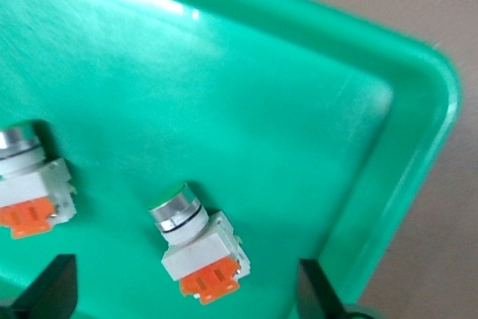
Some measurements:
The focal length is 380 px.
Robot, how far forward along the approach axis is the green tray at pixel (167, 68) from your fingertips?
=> 5.9 centimeters
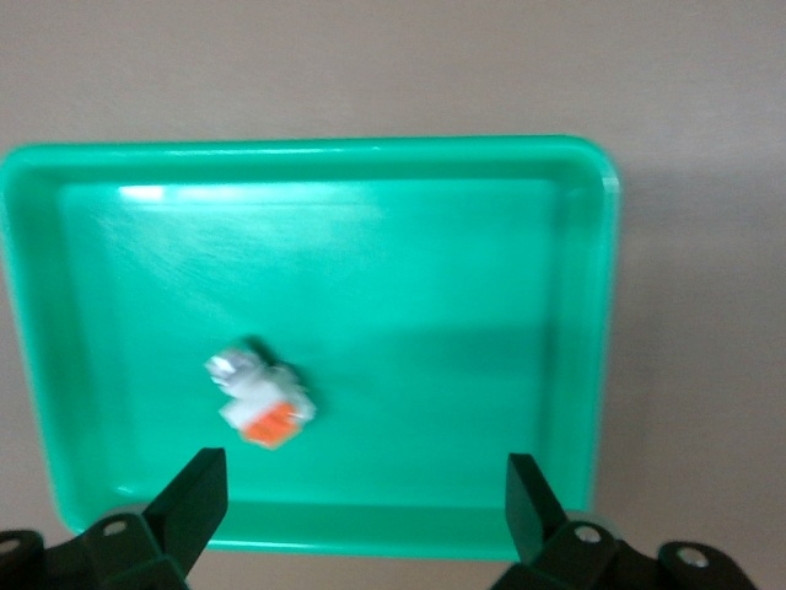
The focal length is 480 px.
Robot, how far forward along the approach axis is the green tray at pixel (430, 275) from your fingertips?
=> 12.4 centimeters
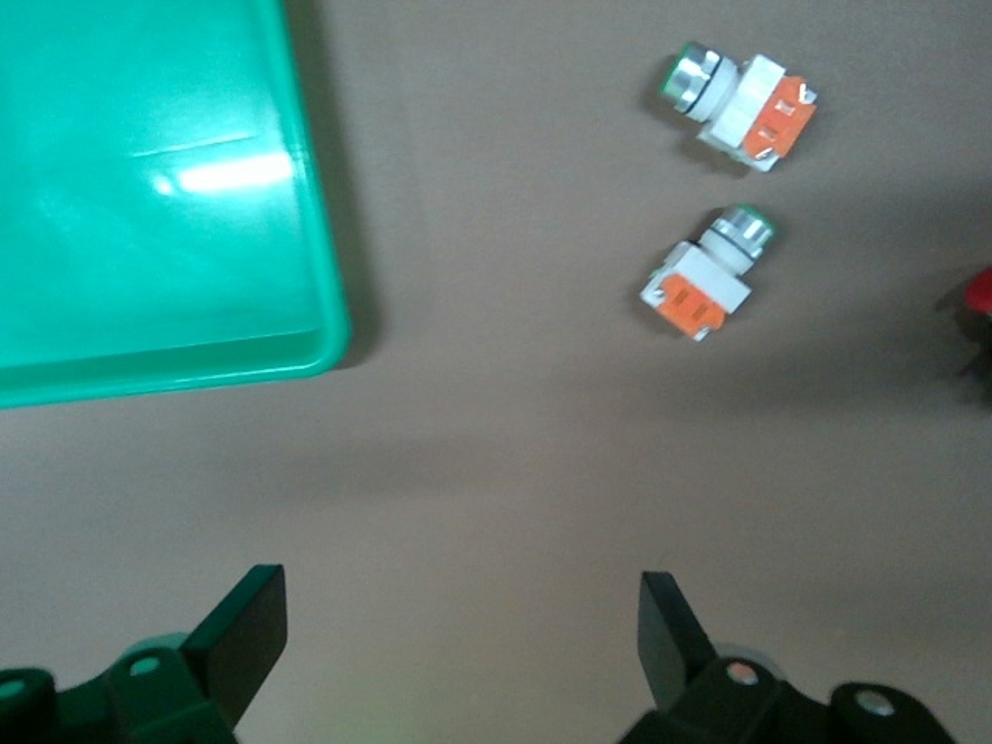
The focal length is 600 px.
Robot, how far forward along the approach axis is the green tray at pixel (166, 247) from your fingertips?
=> 18.1 centimeters
